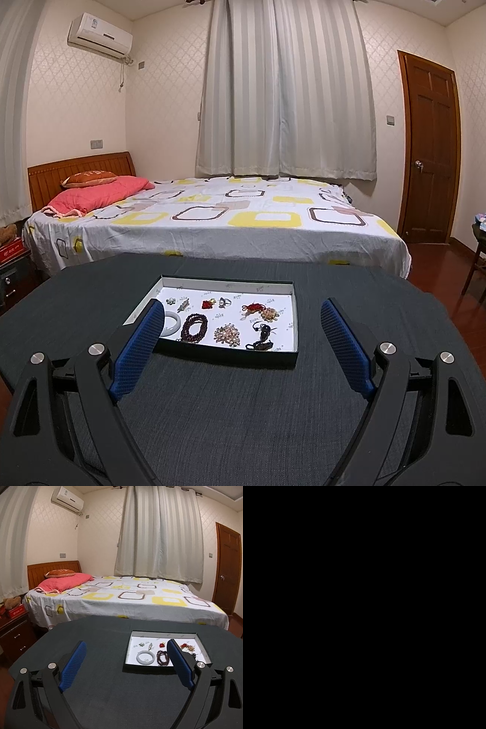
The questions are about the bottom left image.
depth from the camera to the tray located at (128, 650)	408 mm
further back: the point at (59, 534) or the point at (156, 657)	the point at (59, 534)
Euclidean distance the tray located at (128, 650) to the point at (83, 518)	2729 mm
